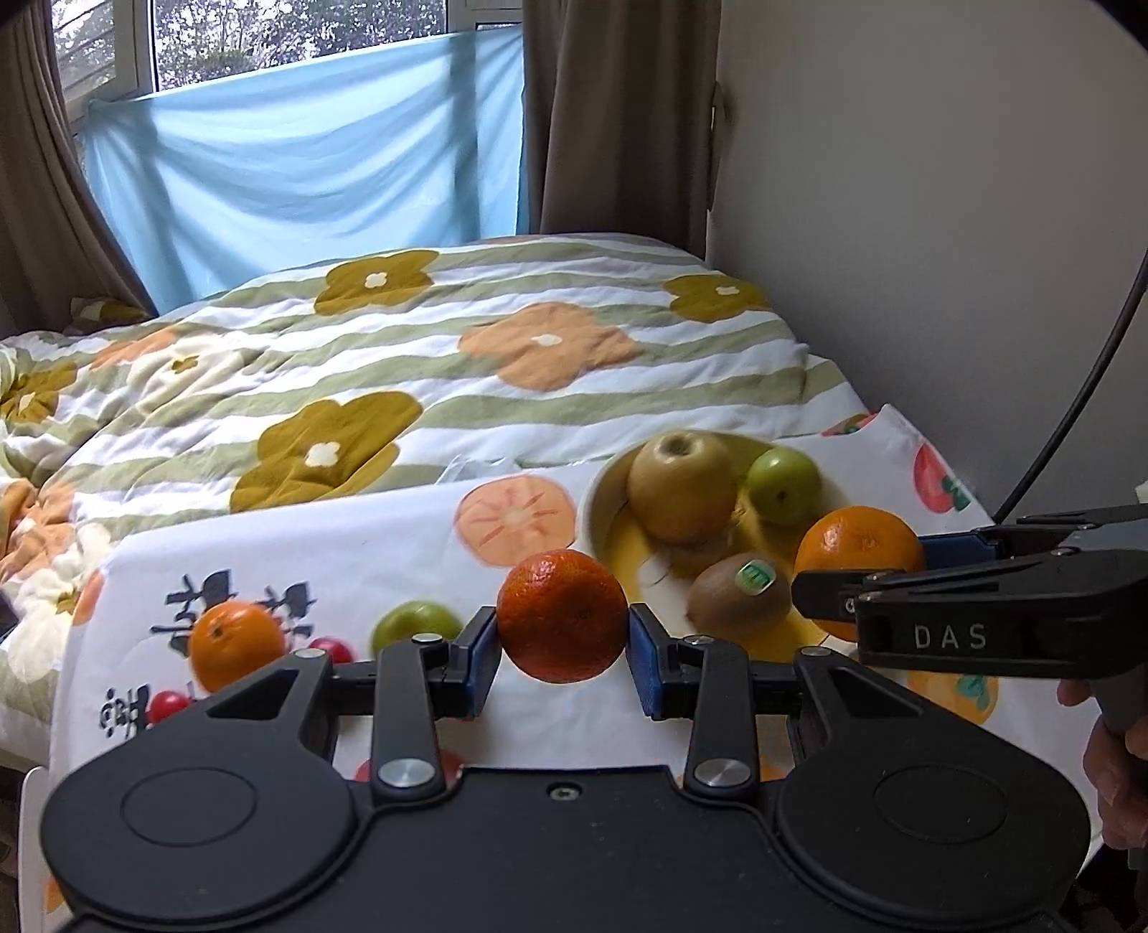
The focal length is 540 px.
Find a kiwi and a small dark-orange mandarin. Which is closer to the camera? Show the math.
Kiwi: pixel (740, 596), depth ≈ 27.3 cm
Small dark-orange mandarin: pixel (562, 616), depth ≈ 13.0 cm
Depths: 13.0 < 27.3
Answer: small dark-orange mandarin
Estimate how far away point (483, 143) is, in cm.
127.0
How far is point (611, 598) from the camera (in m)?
0.136
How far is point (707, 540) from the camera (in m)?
0.346
